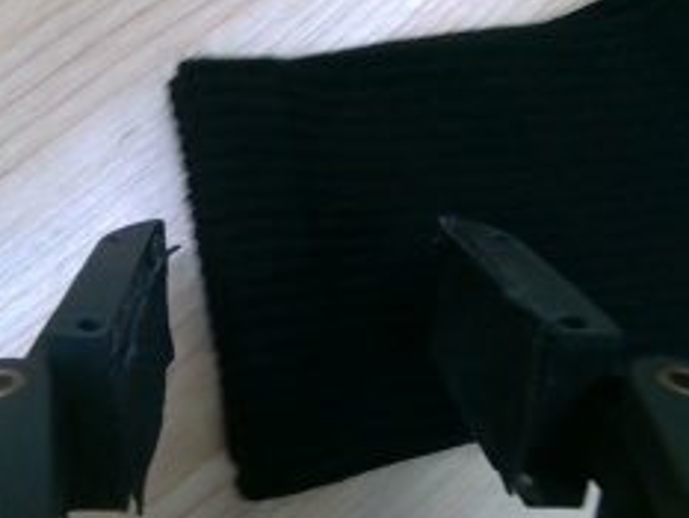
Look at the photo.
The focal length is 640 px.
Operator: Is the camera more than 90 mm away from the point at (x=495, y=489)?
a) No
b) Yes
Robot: b
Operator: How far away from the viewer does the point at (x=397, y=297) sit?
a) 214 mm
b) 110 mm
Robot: b
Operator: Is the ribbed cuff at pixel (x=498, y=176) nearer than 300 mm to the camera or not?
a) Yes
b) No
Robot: a
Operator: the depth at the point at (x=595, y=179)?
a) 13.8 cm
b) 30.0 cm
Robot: a
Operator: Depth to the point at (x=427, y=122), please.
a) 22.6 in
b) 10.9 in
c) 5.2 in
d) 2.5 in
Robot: c
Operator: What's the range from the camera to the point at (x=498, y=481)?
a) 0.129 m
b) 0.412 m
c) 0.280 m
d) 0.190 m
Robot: a
